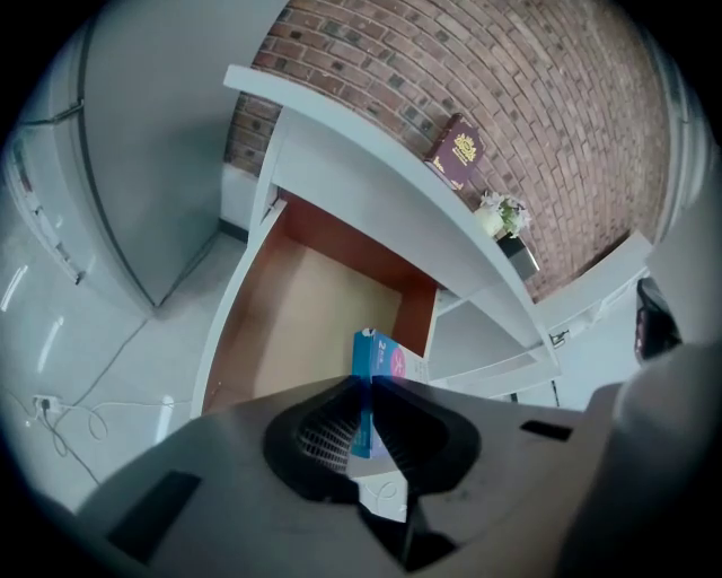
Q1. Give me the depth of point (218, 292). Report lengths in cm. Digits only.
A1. 75.7

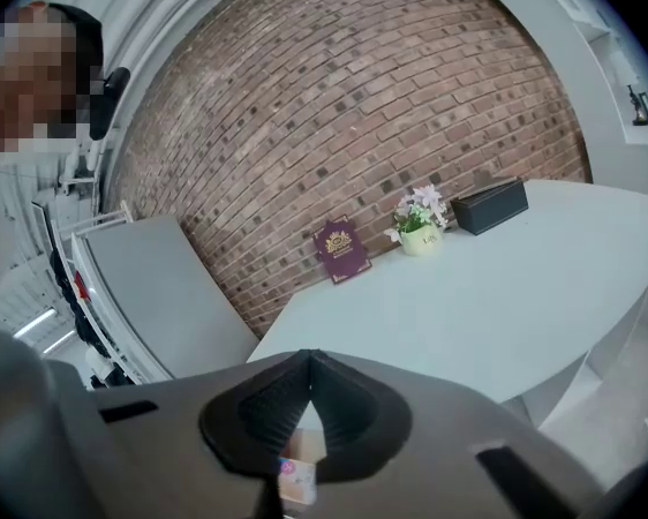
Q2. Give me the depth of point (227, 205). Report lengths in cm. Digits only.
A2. 76.3

